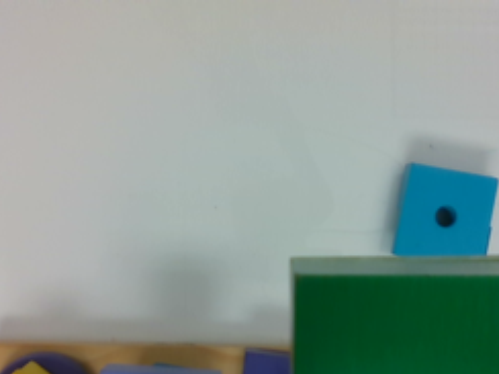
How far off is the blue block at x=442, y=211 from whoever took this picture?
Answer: 0.488 m
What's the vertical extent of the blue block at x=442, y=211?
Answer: 0.026 m
